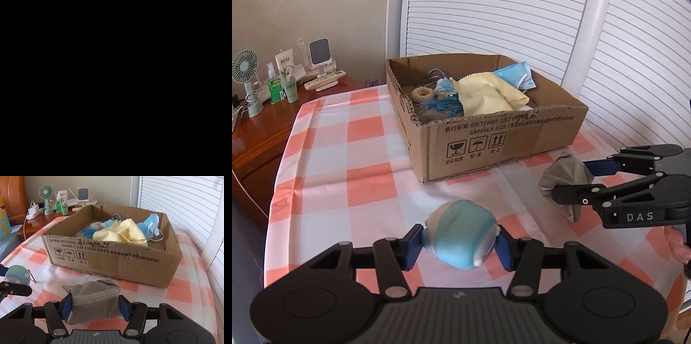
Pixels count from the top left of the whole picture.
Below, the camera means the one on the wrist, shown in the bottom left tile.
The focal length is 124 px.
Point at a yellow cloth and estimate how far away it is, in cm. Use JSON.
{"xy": [122, 232], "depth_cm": 25.6}
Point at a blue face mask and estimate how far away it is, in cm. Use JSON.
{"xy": [151, 224], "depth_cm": 23.3}
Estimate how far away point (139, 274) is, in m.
0.200
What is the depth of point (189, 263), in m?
0.251
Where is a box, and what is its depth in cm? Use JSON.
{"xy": [117, 260], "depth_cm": 19.8}
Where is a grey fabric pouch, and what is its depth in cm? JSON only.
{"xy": [93, 300], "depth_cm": 12.9}
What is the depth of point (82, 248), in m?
0.206
